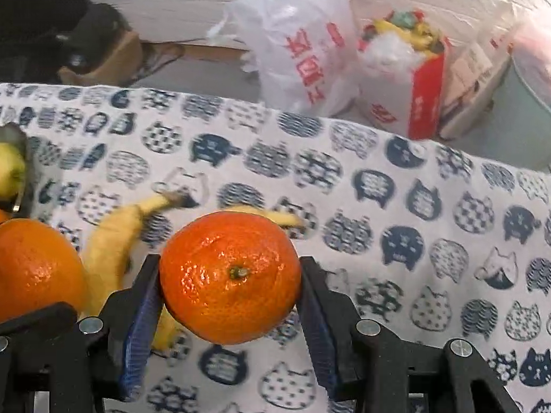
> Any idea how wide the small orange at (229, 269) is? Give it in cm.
4.4
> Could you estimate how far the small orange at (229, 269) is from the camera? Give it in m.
0.090
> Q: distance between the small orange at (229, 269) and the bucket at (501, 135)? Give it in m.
0.757
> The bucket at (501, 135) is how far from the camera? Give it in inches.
20.9
